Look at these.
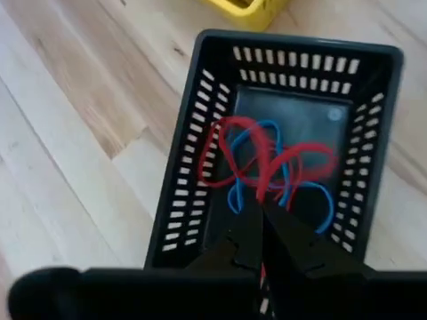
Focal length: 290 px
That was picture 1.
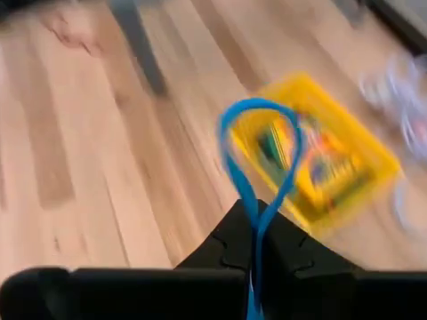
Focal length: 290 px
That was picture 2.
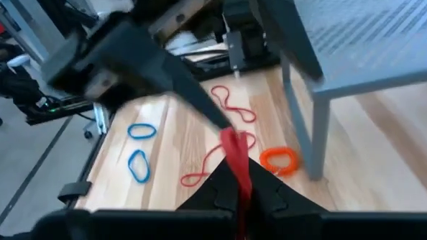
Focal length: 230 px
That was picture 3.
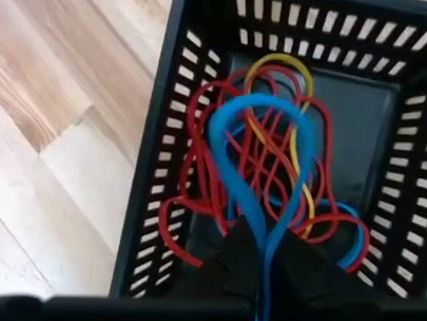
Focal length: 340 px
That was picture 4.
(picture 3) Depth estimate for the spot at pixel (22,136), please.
239.3 centimeters.
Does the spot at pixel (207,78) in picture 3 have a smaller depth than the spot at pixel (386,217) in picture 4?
No.
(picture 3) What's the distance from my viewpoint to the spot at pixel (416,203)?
25.4 centimeters.
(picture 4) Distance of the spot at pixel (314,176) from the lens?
16.4 centimeters.
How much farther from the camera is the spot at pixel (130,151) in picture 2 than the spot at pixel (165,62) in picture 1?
15.0 centimeters.
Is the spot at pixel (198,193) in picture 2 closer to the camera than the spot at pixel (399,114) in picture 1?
No.
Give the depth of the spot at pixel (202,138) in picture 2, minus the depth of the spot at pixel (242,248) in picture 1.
31.5 centimeters.
